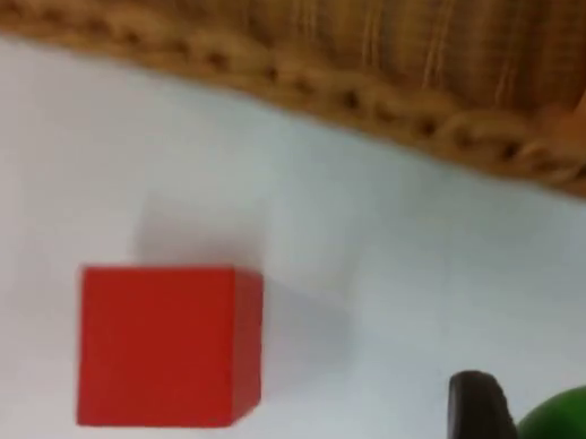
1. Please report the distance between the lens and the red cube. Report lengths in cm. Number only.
20.2
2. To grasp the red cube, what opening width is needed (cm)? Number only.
6.3
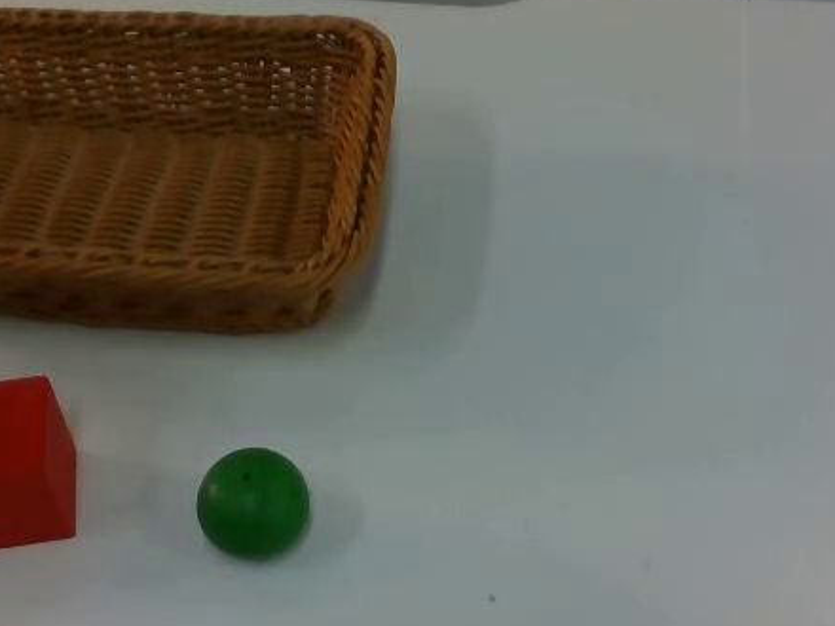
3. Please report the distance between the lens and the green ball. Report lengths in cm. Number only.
43.7
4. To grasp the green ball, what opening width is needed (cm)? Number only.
4.4
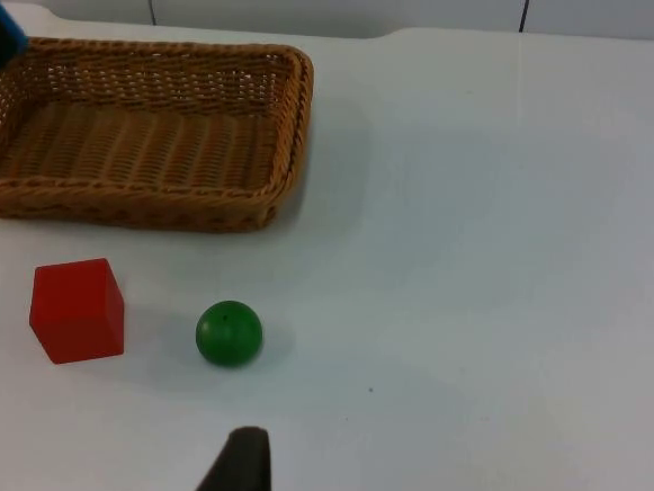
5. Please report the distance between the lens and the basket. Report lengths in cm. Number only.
51.4
